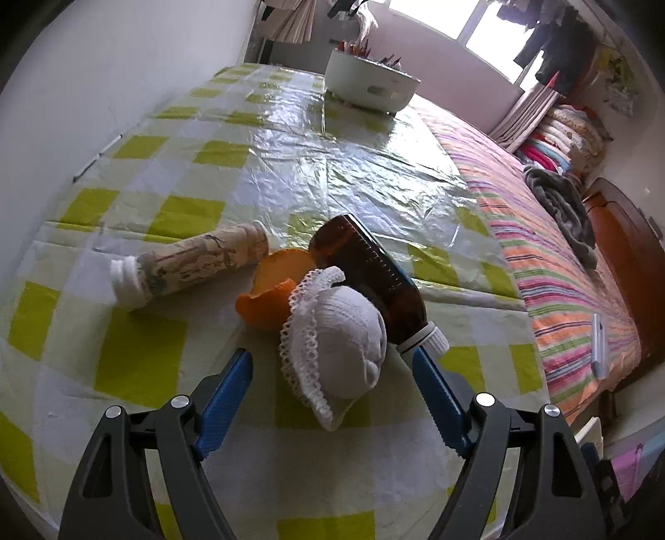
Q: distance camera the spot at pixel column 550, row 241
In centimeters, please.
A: 43.8 centimeters.
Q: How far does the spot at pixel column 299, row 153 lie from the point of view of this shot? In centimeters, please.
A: 27.6 centimeters.
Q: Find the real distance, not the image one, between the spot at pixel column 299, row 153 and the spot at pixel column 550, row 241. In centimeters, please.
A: 58.6 centimeters.
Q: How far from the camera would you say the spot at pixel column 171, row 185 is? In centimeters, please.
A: 18.8 centimeters.
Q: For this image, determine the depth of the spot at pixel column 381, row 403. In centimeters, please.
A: 14.6 centimeters.
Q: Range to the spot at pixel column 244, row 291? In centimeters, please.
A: 15.9 centimeters.
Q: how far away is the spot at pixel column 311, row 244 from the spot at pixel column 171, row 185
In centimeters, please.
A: 14.9 centimeters.
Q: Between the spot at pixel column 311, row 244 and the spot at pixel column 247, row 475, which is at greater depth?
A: The spot at pixel column 311, row 244.
